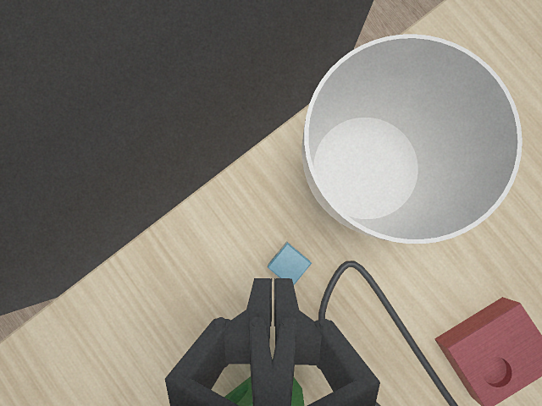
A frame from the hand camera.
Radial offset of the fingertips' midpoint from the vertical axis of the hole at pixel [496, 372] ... 169 mm
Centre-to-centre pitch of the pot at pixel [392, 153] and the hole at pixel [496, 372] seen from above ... 170 mm
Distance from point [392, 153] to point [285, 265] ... 122 mm
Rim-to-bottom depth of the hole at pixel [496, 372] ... 5 mm
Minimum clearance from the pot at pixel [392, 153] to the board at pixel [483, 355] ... 90 mm
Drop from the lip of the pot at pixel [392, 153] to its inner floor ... 81 mm
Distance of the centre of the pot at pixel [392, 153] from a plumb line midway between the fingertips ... 107 mm
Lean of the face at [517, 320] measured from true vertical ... 90°
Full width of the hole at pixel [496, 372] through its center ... 21 mm
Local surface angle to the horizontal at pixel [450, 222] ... 88°
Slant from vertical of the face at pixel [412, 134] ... 18°
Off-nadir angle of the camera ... 5°
